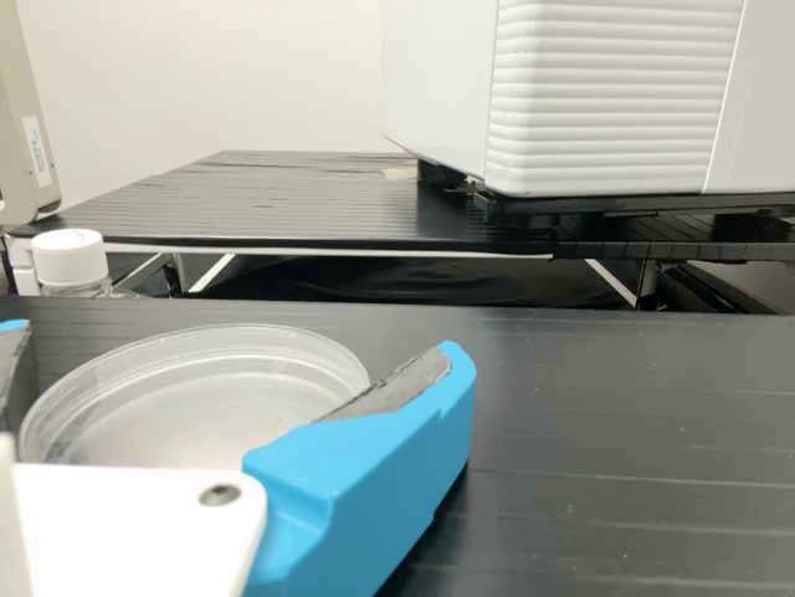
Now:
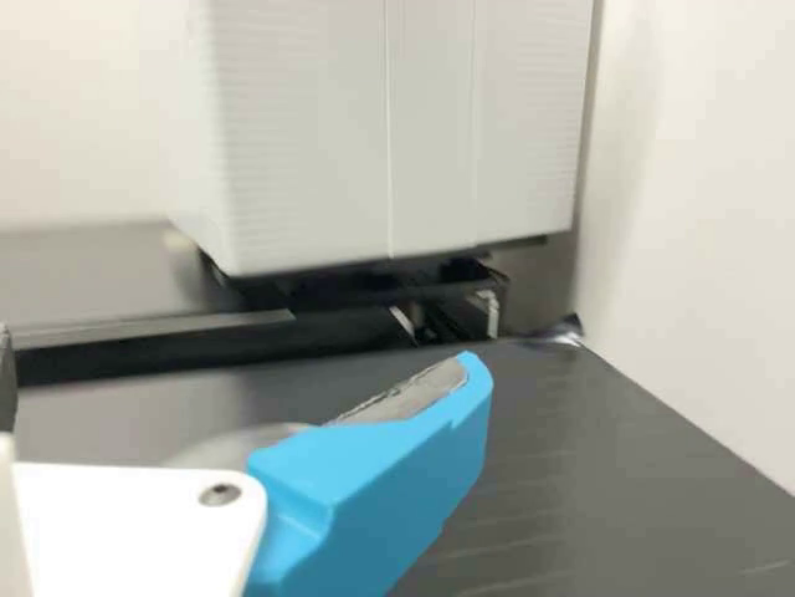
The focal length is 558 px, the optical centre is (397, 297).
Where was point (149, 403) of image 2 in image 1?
[441, 325]
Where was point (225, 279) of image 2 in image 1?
[491, 201]
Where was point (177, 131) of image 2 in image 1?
[445, 32]
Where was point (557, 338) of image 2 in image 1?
out of view
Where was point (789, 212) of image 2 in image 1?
out of view
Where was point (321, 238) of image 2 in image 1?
[622, 158]
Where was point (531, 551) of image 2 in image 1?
out of view
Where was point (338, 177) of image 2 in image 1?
[662, 80]
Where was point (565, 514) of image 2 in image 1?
out of view
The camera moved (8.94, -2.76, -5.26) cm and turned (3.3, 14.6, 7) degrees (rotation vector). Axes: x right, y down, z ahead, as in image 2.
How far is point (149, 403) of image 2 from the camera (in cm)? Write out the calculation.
Match in image 1: (441, 325)
Lens distortion: small
Corrected for the turn = (441, 325) rotated by (-3.3, -14.6, -7) degrees = (303, 361)
Parallax in x = 303 − 149 = 154 px
Pixels from centre = 303 − 397 = -94 px
Depth = (focal length × move right − pixels from centre × move ahead) ÷ parallax = (558 × 8.94 − (-94) × (-5.26)) ÷ 154 = (4988.52 − 494.44) ÷ 154 = 4494.08 ÷ 154 = 29.2 cm
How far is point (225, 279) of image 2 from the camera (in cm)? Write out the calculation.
Match in image 1: (491, 201)
Lens distortion: small
Corrected for the turn = (491, 201) rotated by (-3.3, -14.6, -7) degrees = (338, 233)
Parallax in x = 338 − 225 = 113 px
Pixels from centre = 338 − 397 = -59 px
Depth = (focal length × move right − pixels from centre × move ahead) ÷ parallax = (558 × 8.94 − (-59) × (-5.26)) ÷ 113 = (4988.52 − 310.34) ÷ 113 = 4678.18 ÷ 113 = 41.4 cm
